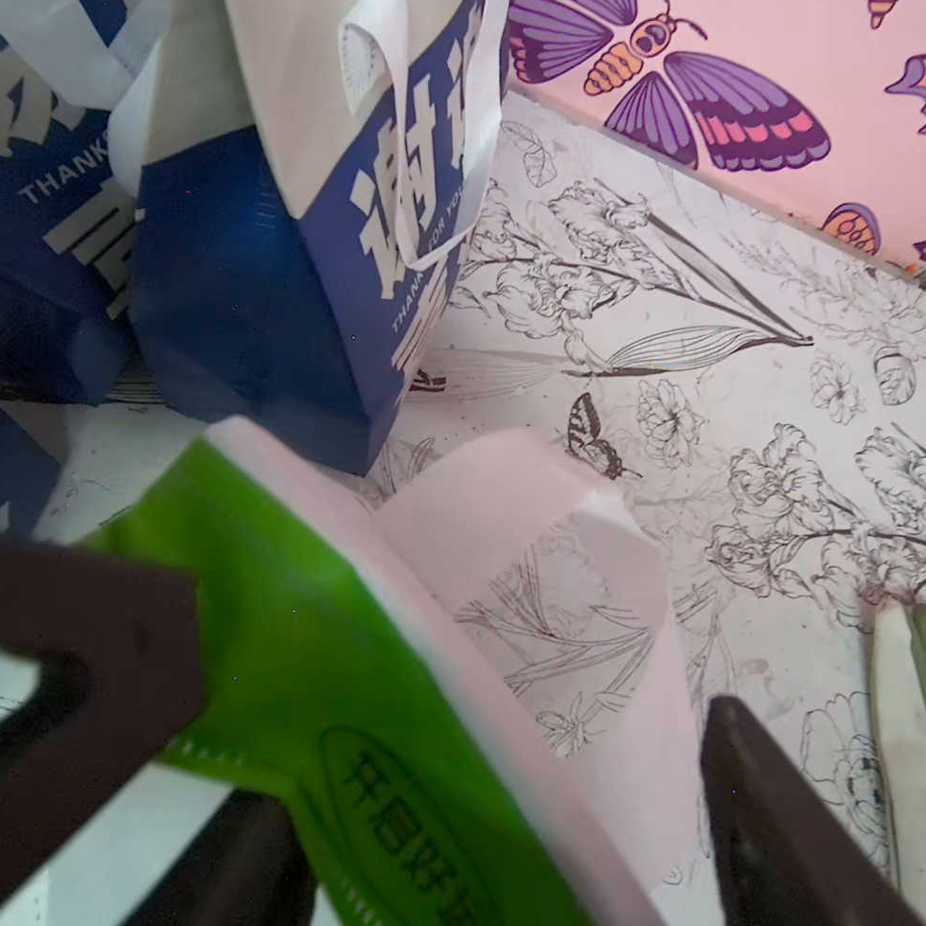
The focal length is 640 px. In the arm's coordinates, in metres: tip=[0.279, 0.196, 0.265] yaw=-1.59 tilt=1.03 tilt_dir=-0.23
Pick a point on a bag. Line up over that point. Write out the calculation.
Bag: pixel (310, 117)
Going straight down, the gripper lands at: (522, 742)
Error right in the image: about -0.053 m
Error up in the image: about 0.146 m
Image right, in the arm's axes = (cos(yaw), sin(yaw)) = (cos(-1.59), sin(-1.59)) = (-0.019, -1.000)
Image up, in the arm's axes = (-sin(yaw), cos(yaw)) = (1.000, -0.019)
Move = error right * image right + error up * image up = -0.053 * (-0.019, -1.000) + 0.146 * (1.000, -0.019) = (0.147, 0.050) m
New position = tip + move = (0.279, 0.196) + (0.147, 0.050) = (0.426, 0.246) m
Length of the move = sqrt(0.147^2 + 0.050^2) = 0.155 m
Lined up before moving (within 0.02 m)? 0.155 >= 0.02, so no
